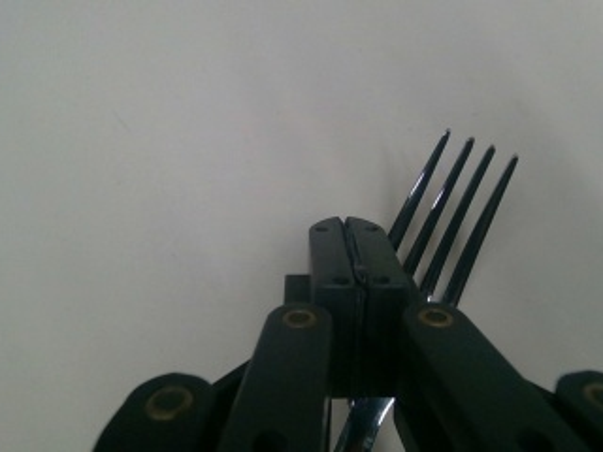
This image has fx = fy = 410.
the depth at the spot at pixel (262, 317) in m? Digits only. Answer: 0.114
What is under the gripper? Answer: A metal fork
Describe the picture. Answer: A black robotic gripper with closed jaws is over a shiny metal fork lying on a plain, pale surface.
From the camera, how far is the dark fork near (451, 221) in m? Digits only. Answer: 0.115
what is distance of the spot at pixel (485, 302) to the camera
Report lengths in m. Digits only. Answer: 0.109
